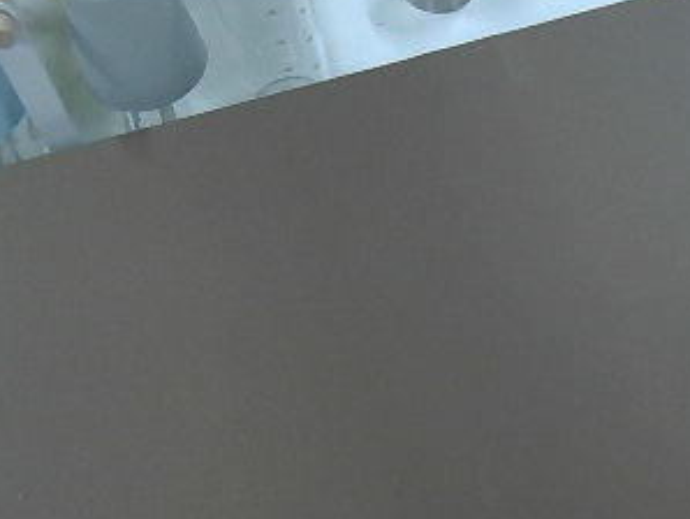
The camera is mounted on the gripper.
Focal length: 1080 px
- Looking at this photo, what's the depth of point column 283, row 184? Tell me briefly.
- Looking through the camera, point column 283, row 184 is about 60.9 cm away.
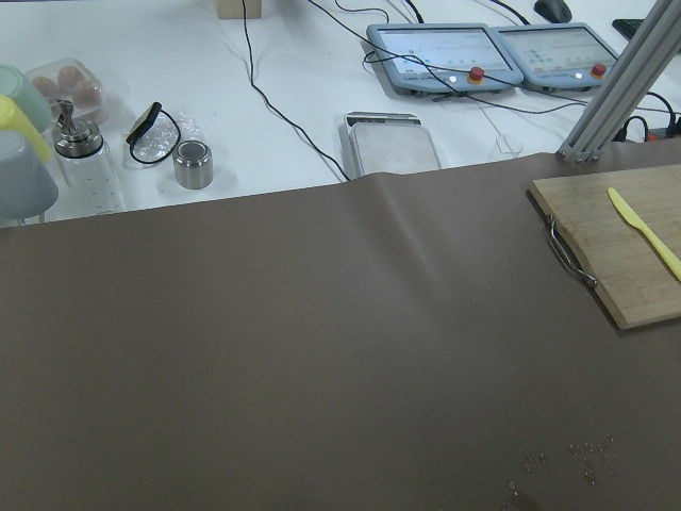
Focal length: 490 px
- Looking at this photo, what's the depth of point column 343, row 83? Tell me briefly.
- Looking through the camera, point column 343, row 83 is about 98.7 cm away.
